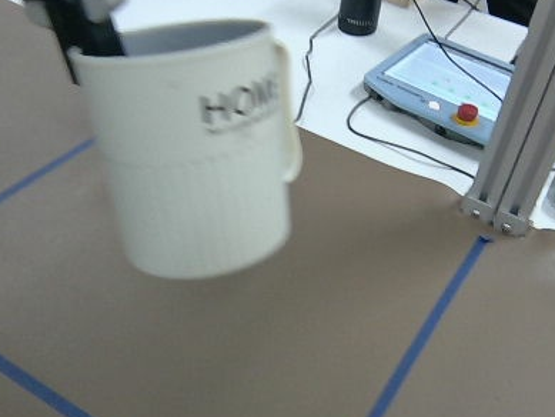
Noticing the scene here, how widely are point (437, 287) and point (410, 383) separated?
0.109 meters

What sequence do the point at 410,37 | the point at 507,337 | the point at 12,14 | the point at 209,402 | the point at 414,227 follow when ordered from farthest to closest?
1. the point at 410,37
2. the point at 12,14
3. the point at 414,227
4. the point at 507,337
5. the point at 209,402

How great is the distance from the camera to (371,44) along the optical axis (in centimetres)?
113.5

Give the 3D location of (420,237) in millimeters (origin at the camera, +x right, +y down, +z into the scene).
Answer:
(137, 28, 627)

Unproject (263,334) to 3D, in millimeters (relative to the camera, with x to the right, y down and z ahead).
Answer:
(-11, 102, 531)

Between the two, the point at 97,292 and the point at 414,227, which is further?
the point at 414,227

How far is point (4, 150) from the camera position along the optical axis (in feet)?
2.248

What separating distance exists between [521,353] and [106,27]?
40.1 centimetres

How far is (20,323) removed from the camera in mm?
526

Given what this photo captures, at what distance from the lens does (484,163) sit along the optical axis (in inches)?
23.87

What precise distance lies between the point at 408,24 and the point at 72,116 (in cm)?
69.7

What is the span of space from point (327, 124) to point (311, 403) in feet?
1.740

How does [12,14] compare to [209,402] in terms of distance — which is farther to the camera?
[12,14]

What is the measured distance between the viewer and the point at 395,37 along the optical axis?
1.160m

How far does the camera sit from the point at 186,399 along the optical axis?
1.587 ft

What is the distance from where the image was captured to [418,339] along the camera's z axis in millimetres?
536

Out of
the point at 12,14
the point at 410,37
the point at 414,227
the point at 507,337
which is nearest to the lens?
the point at 507,337

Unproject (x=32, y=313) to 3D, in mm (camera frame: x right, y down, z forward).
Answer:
(-194, 83, 534)

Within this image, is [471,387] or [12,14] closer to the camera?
[471,387]

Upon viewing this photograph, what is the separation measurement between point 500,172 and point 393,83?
409 mm

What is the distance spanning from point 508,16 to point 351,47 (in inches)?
20.92

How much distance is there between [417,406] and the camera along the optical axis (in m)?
0.489

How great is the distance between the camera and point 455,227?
0.639 metres
